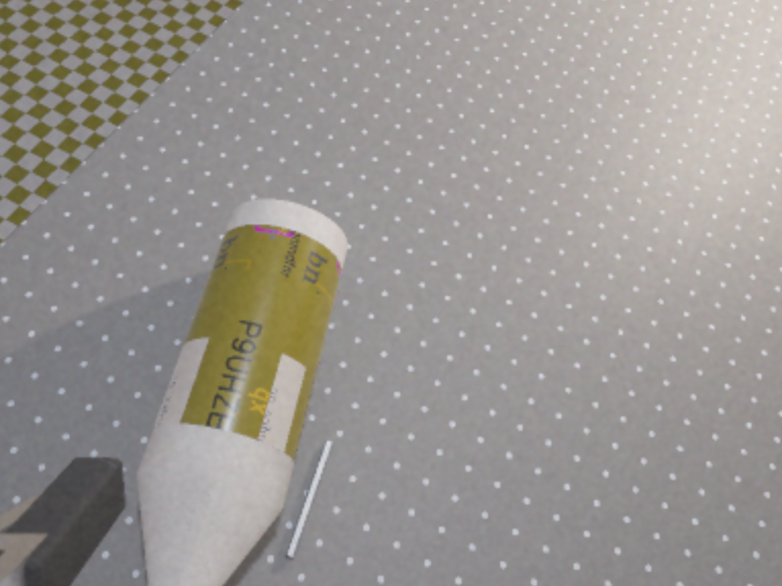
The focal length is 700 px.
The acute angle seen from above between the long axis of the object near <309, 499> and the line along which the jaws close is 75°.
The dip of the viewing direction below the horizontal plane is 63°.
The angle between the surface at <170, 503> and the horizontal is 35°.
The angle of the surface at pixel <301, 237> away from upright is 71°.
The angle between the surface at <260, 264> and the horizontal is 8°.
